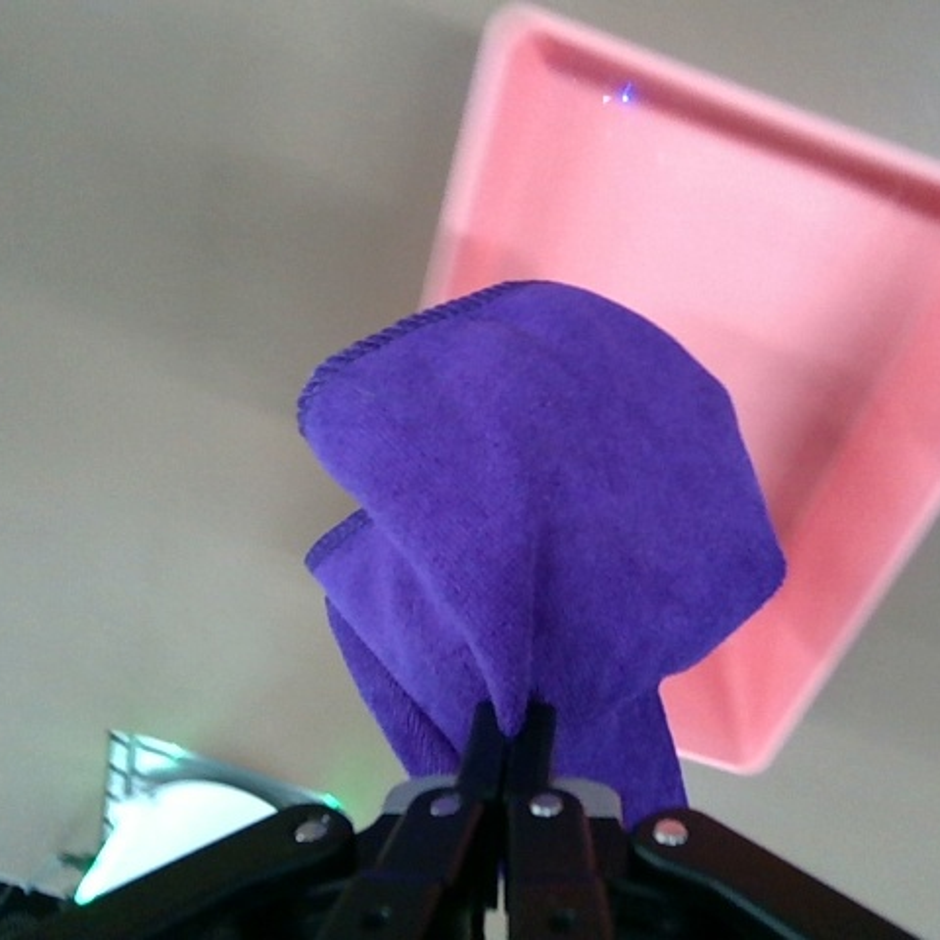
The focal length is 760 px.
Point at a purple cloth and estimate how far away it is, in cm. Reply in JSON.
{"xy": [557, 539], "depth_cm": 16.9}
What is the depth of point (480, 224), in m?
0.34
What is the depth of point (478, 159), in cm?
28.2
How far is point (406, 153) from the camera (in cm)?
37.7
